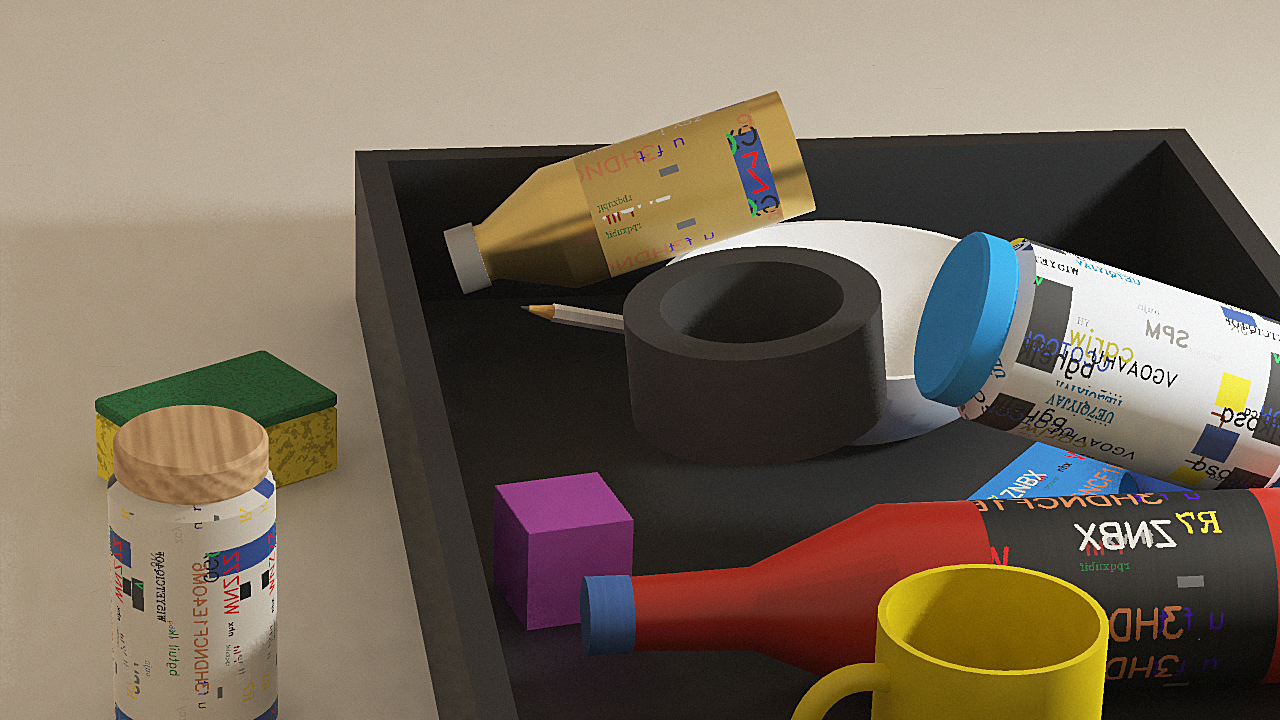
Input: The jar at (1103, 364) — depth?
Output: The jar at (1103, 364) sits 1.48 metres from the camera.
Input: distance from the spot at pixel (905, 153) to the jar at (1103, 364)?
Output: The distance separating the spot at pixel (905, 153) and the jar at (1103, 364) is roughly 0.36 metres.
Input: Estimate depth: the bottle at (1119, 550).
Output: Along the camera's viewing axis, the bottle at (1119, 550) is 1.46 metres out.
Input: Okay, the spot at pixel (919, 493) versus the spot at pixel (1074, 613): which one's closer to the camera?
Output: Between the spot at pixel (1074, 613) and the spot at pixel (919, 493), the nearer to the camera turns out to be the spot at pixel (1074, 613).
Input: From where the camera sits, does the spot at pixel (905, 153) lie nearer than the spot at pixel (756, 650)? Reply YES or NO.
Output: NO.
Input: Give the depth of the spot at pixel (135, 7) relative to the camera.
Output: The depth of the spot at pixel (135, 7) is 2.19 metres.
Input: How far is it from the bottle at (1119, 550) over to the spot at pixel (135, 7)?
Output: The actual distance between the bottle at (1119, 550) and the spot at pixel (135, 7) is close to 0.91 metres.
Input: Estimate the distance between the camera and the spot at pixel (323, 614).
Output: Looking through the camera, the spot at pixel (323, 614) is about 1.54 metres away.
